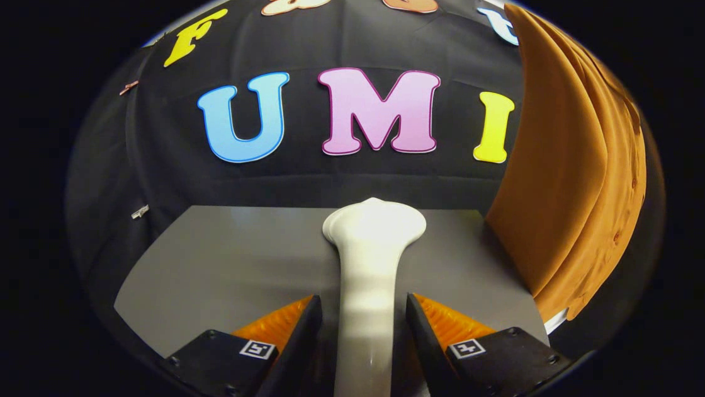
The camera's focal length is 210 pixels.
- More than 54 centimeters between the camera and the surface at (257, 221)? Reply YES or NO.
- NO
